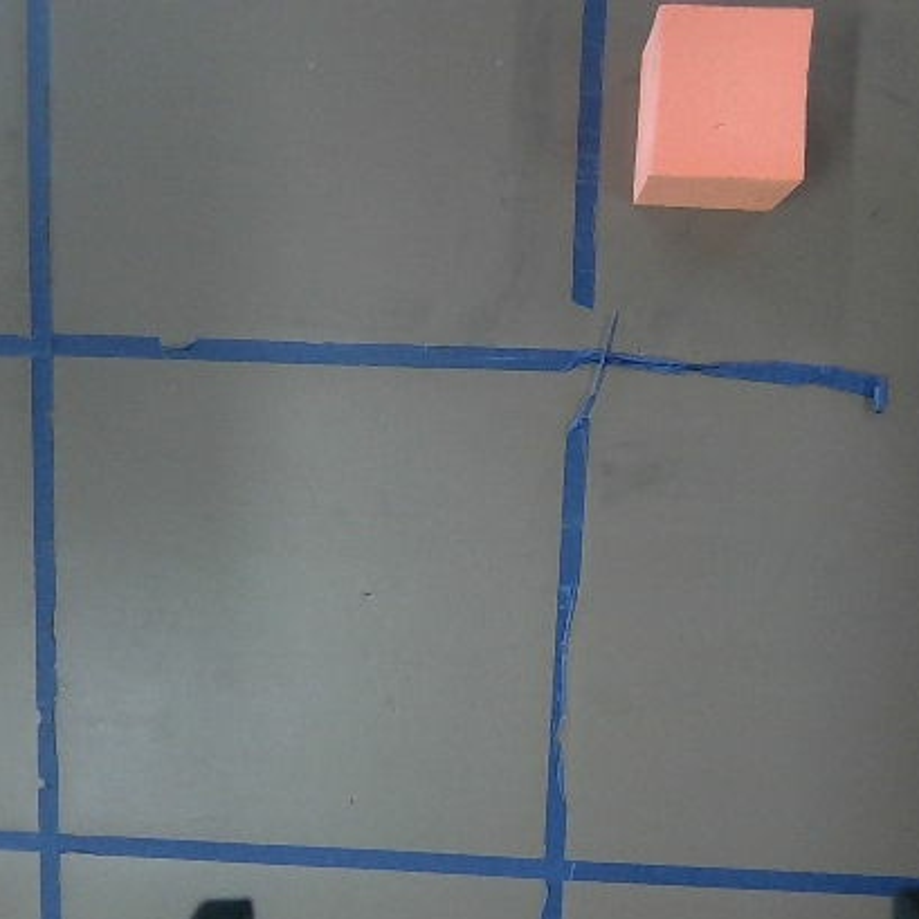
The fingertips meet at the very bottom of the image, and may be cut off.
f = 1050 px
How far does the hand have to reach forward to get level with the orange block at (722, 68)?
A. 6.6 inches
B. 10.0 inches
B.
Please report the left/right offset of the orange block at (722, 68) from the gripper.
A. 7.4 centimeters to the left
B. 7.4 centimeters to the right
B.
